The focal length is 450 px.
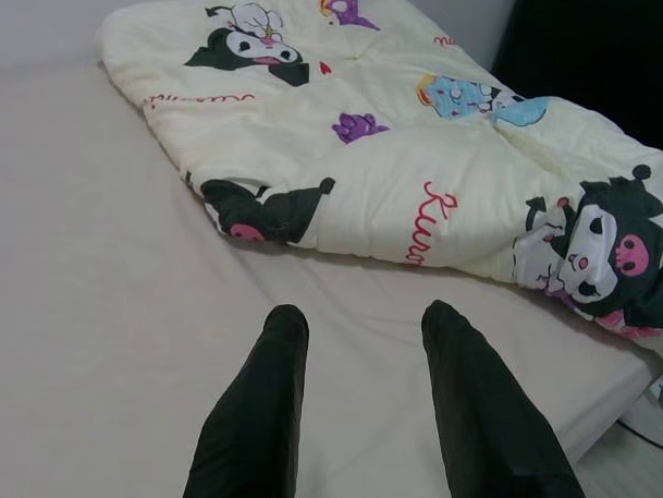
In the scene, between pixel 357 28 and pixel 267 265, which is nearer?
pixel 267 265

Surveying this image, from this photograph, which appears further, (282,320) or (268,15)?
(268,15)

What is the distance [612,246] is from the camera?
42.5 cm

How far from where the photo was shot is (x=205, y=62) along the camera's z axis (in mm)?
679

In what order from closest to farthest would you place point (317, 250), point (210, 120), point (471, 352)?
point (471, 352), point (317, 250), point (210, 120)

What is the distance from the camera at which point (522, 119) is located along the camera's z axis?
1.911ft

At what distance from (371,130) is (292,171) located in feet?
0.558

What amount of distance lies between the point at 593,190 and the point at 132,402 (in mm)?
486

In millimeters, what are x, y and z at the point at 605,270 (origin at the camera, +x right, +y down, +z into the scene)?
(268, 21, 427)

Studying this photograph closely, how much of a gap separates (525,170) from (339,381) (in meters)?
0.295

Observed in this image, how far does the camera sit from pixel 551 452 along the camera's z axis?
6.3cm

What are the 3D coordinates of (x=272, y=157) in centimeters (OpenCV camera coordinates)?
(-7.1, -11.1, 53.5)

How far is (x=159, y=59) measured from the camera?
67.1cm

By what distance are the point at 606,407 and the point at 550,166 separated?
10.20 inches

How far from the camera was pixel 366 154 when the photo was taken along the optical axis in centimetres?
48.9

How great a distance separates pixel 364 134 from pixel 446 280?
9.49 inches

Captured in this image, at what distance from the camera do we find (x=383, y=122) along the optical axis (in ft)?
2.102

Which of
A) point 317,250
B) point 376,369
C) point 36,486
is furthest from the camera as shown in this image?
point 317,250

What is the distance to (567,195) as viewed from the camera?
0.432 metres

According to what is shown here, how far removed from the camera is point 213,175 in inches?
20.03

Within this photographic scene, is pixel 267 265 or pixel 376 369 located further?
pixel 267 265

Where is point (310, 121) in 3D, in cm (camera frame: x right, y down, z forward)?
(-2.9, -17.6, 61.1)

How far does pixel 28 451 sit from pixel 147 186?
0.323 meters
